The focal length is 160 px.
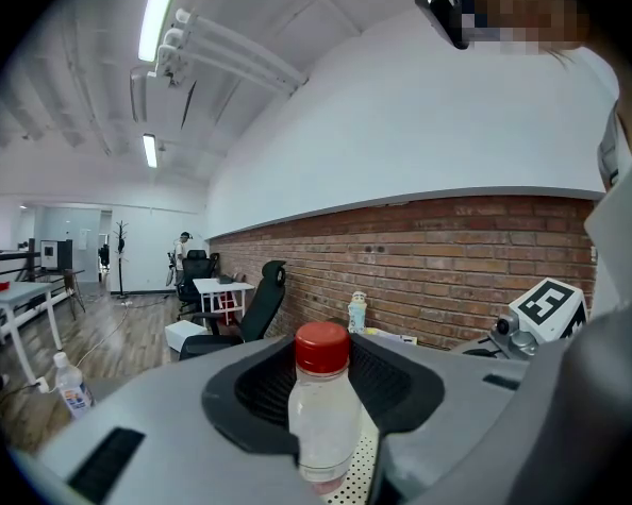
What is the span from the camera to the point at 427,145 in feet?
1.74

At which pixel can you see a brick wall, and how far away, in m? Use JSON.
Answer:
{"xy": [455, 251], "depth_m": 0.564}

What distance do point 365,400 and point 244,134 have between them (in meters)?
3.11

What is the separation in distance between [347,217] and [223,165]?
3206 millimetres

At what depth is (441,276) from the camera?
0.60m

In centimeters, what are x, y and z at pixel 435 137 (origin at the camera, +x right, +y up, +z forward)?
(50.0, 48.8, 49.9)

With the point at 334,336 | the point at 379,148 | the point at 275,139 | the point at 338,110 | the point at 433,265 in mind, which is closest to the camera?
the point at 334,336

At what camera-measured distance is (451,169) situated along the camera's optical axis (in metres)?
0.47

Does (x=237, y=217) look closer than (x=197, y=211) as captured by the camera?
Yes

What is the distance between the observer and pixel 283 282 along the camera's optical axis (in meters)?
1.19

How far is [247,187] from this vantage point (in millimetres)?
1765

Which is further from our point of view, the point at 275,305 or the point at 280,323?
the point at 280,323

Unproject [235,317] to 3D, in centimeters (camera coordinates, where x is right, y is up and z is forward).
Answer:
(-126.3, -101.4, 227.5)

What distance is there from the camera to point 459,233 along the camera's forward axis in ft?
1.82

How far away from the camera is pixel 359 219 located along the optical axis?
910 mm

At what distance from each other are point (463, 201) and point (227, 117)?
9.911ft

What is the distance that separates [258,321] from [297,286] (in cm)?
40.6

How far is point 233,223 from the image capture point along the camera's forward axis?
79.96 inches
